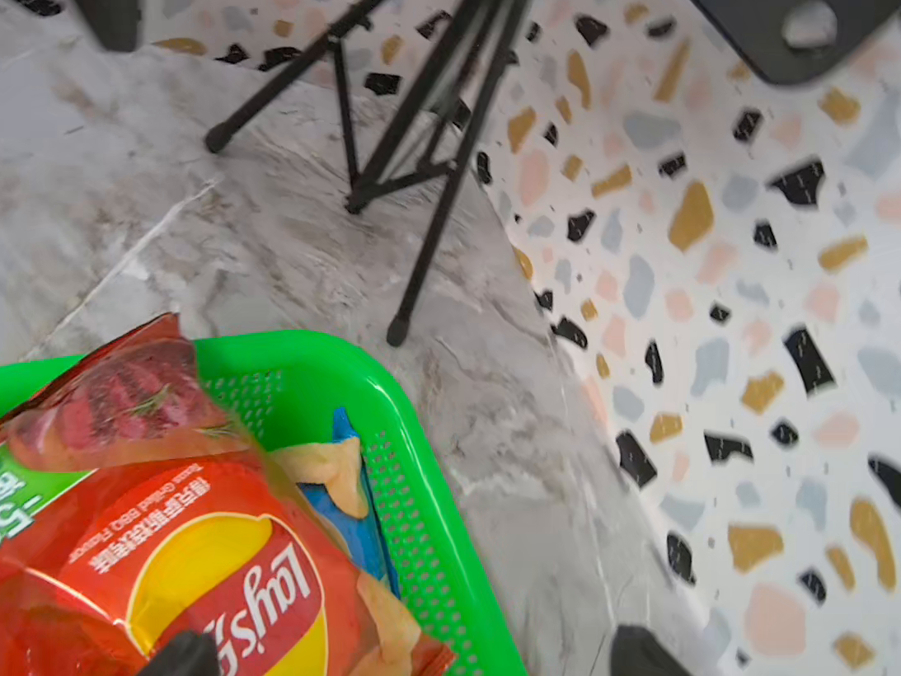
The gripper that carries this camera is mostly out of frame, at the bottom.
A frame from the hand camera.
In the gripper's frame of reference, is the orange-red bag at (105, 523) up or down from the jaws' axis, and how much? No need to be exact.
Down by 4 centimeters

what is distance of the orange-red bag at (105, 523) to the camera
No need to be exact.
18 centimeters

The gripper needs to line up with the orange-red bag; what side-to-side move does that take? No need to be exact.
Left by 10 centimeters

